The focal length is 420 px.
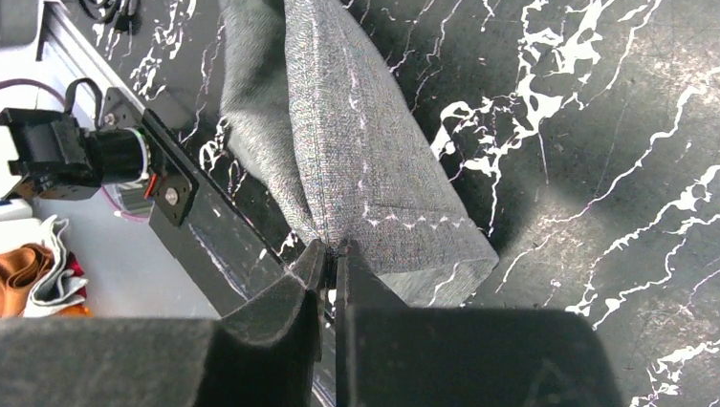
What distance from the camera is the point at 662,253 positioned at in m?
0.225

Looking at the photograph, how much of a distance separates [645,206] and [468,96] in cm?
11.9

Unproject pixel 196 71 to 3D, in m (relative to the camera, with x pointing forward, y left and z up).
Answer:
(0.417, 0.167, 0.135)

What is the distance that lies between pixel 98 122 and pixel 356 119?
51.0cm

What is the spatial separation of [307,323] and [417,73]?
23.9 centimetres

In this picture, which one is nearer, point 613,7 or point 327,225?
point 327,225

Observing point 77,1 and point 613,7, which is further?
point 77,1

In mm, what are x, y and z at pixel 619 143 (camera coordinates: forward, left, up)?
(227, -142, 33)

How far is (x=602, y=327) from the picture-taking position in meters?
0.247

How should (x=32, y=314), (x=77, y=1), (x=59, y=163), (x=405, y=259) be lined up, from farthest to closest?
(x=32, y=314)
(x=77, y=1)
(x=59, y=163)
(x=405, y=259)

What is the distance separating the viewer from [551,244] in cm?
25.6

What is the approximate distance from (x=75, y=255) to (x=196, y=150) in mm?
401

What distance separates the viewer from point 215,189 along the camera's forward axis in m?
0.436

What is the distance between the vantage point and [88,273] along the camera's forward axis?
65.5 cm

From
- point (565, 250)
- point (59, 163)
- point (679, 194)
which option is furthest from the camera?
point (59, 163)

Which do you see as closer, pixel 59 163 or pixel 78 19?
pixel 59 163

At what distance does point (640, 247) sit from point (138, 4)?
0.525 metres

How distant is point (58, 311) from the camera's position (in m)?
0.624

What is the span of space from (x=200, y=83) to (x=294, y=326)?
0.402 meters

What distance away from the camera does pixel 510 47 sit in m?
0.249

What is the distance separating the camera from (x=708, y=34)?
0.199 m

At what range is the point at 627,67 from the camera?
0.218 m

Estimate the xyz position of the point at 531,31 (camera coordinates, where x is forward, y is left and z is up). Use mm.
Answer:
(241, -100, 101)
